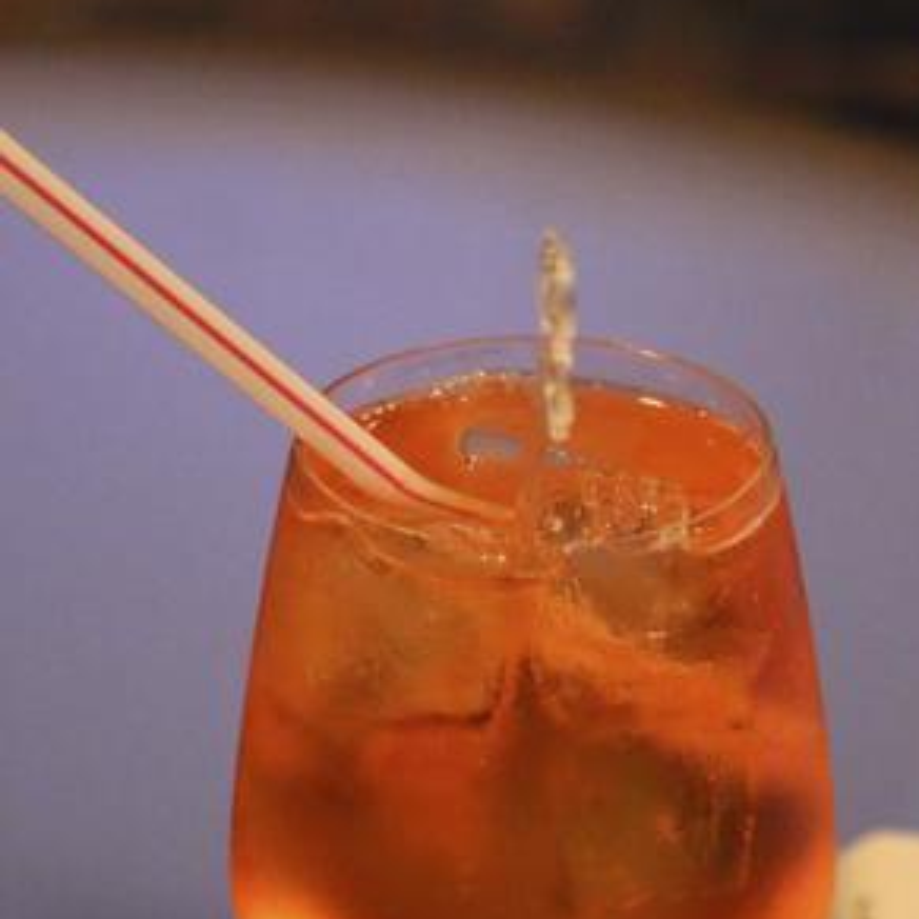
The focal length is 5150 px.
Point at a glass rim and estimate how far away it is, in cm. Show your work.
Pixel: (519, 364)
Opposite edges: (298, 446), (772, 440)
Size in the image = sqrt((772 - 298)^2 + (446 - 440)^2) = 474 px
Physical size: about 6.8 cm
Depth = focal length * physical size / size in the image = 5150 * 6.8 / 474 = 73.9 cm
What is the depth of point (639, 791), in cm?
72.6
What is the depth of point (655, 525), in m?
0.727
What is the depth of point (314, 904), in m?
0.739
